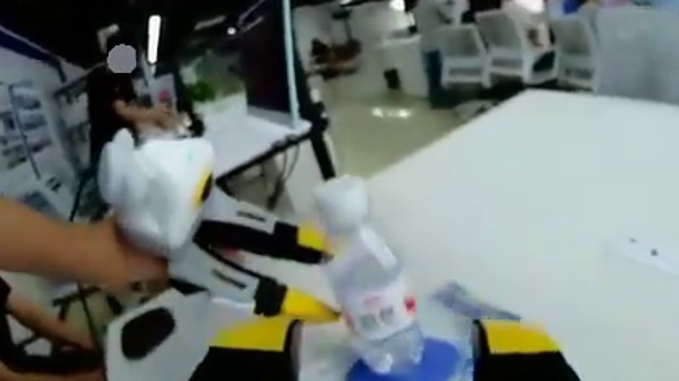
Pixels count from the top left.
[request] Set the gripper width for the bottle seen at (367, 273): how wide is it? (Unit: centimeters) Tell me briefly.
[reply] Maybe 4.8 cm.
